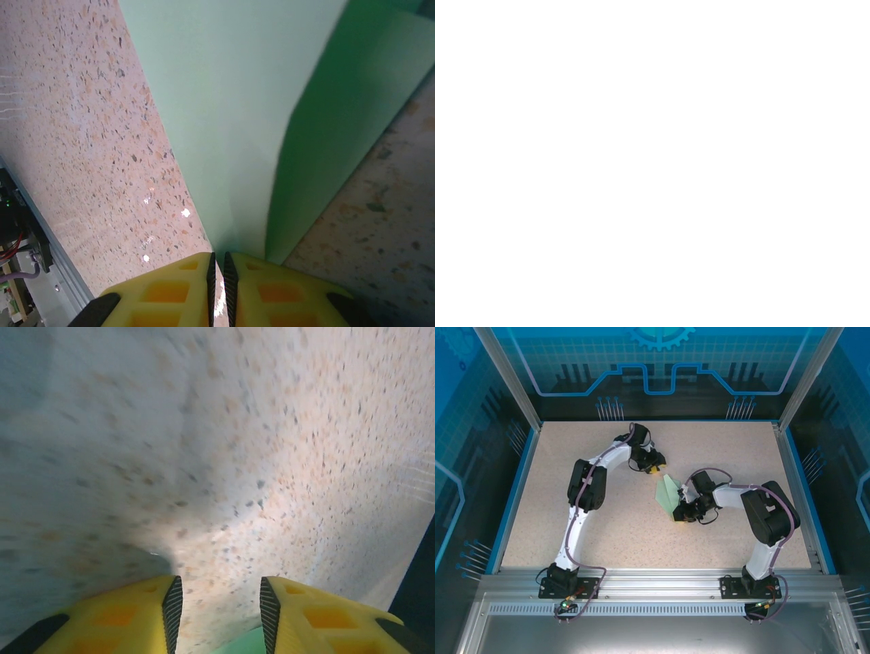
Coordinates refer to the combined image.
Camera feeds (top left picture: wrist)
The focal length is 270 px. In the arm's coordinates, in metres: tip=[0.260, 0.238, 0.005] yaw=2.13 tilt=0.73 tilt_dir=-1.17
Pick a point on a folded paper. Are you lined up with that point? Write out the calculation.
Folded paper: pixel (231, 103)
Where the gripper would land if lowered vertically: (225, 262)
Error right in the picture ≈ 0.003 m
Error up in the picture ≈ 0.056 m
Picture right, in the arm's axes = (cos(yaw), sin(yaw)) = (cos(2.13), sin(2.13)) = (-0.531, 0.848)
Picture up, in the arm's axes = (-sin(yaw), cos(yaw)) = (-0.848, -0.531)
Move = error right · picture right + error up · picture up = 0.003 · (-0.531, 0.848) + 0.056 · (-0.848, -0.531) = (-0.049, -0.027) m
New position = tip + move = (0.260, 0.238) + (-0.049, -0.027) = (0.211, 0.211) m
Distance to move = √((-0.049)² + (-0.027)²) = 0.056 m
Lined up (within 0.02 m)? 0.056 ≥ 0.02, so no
